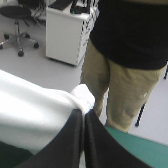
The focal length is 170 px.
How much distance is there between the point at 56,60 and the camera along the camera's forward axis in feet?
6.426

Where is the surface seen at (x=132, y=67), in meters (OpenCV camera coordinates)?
(0.162, -0.056, 0.579)

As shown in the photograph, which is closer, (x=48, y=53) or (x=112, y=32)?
(x=112, y=32)

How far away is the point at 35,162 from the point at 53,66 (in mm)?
1843

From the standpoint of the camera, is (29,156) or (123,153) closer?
(123,153)

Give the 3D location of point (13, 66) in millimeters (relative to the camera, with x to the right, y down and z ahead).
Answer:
(-715, -173, 1752)

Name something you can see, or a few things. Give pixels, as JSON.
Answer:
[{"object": "sheet", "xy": [15, 112]}]

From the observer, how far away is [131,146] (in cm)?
44.3

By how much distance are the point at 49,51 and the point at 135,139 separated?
5.238 ft

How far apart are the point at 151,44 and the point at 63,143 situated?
0.506 metres

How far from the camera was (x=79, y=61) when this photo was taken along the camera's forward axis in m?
1.956

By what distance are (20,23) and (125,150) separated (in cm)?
274.6

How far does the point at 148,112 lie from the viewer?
1.563 m

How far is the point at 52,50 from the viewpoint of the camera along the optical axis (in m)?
1.873

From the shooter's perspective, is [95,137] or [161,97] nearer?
[95,137]

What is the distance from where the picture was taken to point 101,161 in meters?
0.064

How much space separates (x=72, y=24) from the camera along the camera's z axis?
1.631 metres

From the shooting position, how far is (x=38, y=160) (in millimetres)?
64
